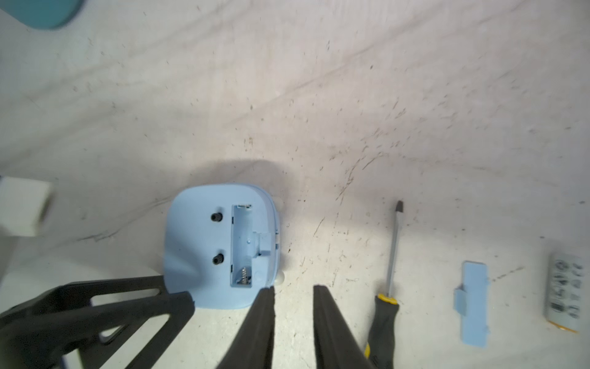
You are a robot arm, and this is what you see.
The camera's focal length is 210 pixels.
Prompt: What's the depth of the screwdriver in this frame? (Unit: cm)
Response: 17.3

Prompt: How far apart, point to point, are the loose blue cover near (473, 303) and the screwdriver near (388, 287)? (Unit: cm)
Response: 6.4

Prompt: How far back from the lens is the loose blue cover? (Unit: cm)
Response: 16.4

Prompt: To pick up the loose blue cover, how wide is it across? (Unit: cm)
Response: 2.5

